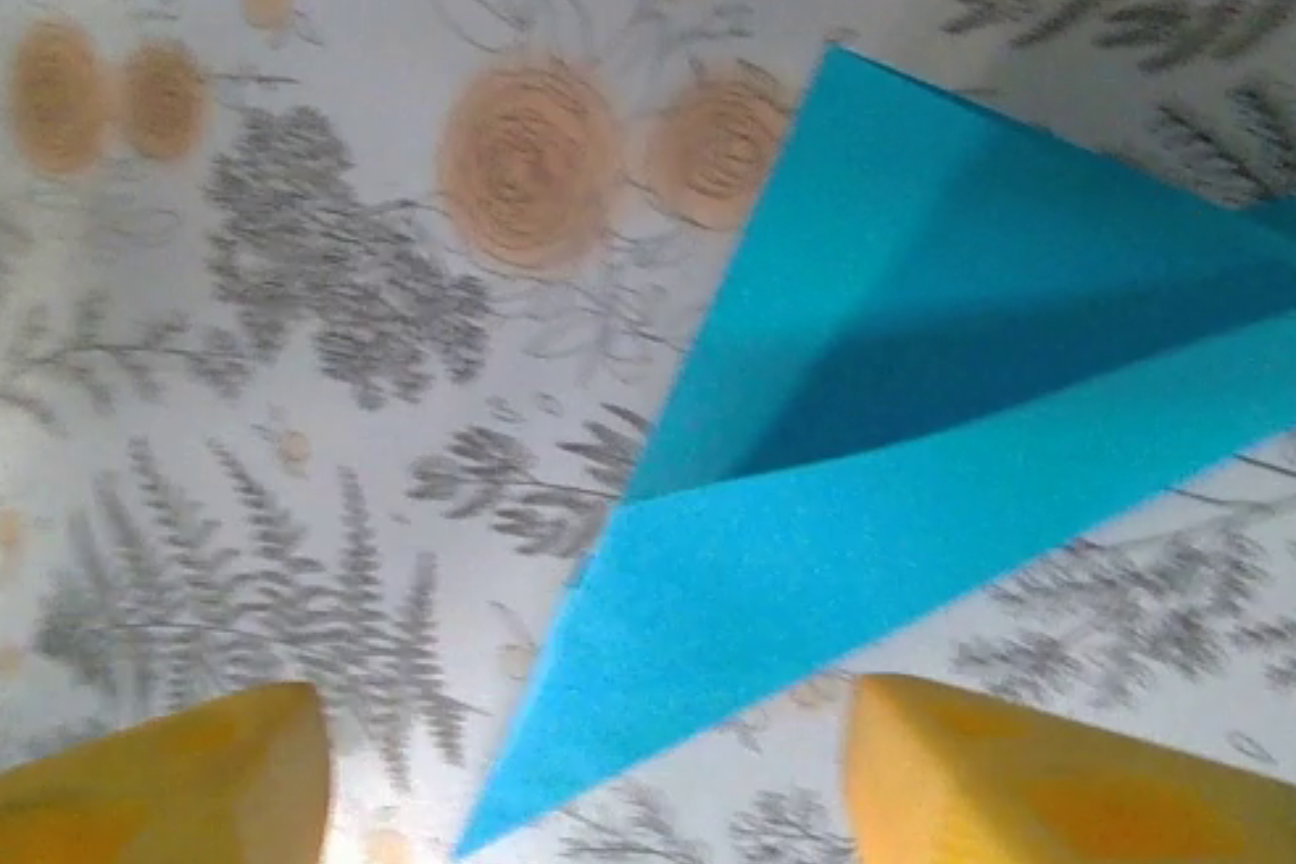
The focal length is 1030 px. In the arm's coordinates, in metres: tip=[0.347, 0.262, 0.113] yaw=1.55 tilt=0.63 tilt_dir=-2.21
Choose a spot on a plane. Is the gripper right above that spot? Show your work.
Plane: pixel (965, 417)
Where the gripper would land: (829, 527)
Error right in the picture ≈ 0.020 m
Error up in the picture ≈ 0.018 m
Picture right, in the arm's axes = (cos(yaw), sin(yaw)) = (cos(1.55), sin(1.55)) = (0.021, 1.000)
Picture up, in the arm's axes = (-sin(yaw), cos(yaw)) = (-1.000, 0.021)
Move = error right × picture right + error up × picture up = 0.020 × (0.021, 1.000) + 0.018 × (-1.000, 0.021) = (-0.018, 0.020) m
Target = tip + move = (0.347, 0.262) + (-0.018, 0.020) = (0.329, 0.282) m
Length of the move = √((-0.018)² + 0.020²) = 0.027 m
Lined up (within 0.02 m)? 0.027 ≥ 0.02, so no
